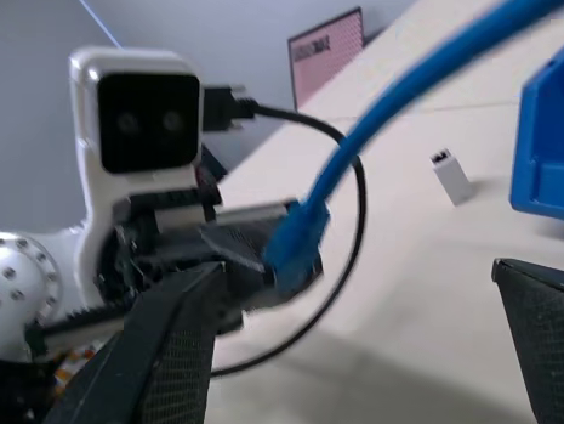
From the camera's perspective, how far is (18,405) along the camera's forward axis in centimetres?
28.2

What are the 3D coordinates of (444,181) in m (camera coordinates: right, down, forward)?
(0.112, -0.021, 0.323)

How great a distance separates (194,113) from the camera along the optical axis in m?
0.195

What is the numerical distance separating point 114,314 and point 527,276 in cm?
13.8

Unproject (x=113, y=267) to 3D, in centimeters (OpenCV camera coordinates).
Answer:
(-6.9, 2.3, 20.0)

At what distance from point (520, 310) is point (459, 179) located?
0.815 ft

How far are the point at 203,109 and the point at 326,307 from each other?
0.532ft

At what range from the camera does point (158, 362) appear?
0.213 feet

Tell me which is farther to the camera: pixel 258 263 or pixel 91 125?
pixel 91 125

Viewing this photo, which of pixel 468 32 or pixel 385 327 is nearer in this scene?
pixel 468 32

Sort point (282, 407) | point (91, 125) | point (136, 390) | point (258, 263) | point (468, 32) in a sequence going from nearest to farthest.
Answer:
point (136, 390), point (468, 32), point (258, 263), point (91, 125), point (282, 407)

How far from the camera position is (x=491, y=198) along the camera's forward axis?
312 mm

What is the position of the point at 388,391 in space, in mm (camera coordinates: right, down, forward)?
(56, 94, 244)

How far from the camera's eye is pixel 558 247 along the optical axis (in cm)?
24.7

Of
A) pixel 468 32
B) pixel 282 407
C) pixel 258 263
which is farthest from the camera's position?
pixel 282 407

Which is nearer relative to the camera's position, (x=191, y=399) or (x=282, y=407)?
(x=191, y=399)

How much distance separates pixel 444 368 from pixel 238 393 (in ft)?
0.453

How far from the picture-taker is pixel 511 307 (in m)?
0.093

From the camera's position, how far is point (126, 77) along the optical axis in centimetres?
17.8

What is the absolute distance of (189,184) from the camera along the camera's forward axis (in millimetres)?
205

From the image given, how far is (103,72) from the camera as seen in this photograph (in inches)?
6.88

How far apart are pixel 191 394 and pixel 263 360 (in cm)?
24.1

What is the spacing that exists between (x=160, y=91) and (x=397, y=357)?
18.2 cm
